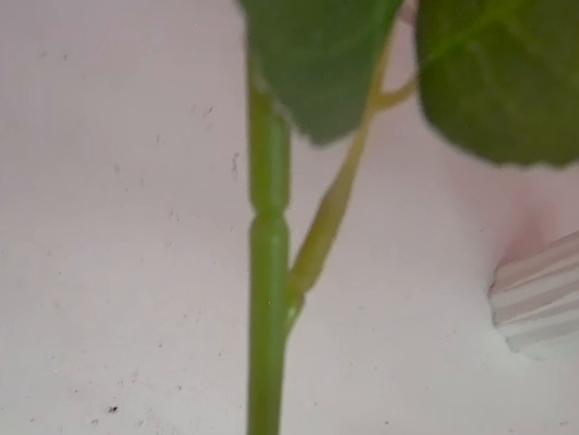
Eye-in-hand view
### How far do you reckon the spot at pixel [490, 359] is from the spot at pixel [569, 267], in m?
Just about 0.091 m.

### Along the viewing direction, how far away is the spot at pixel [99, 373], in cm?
32.7 cm, roughly.

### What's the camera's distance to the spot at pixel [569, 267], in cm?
41.8 cm from the camera.

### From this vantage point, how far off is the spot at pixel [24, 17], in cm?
The depth is 39.1 cm.

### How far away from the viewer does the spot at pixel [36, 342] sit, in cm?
31.8 cm.

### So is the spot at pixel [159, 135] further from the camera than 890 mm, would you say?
nope

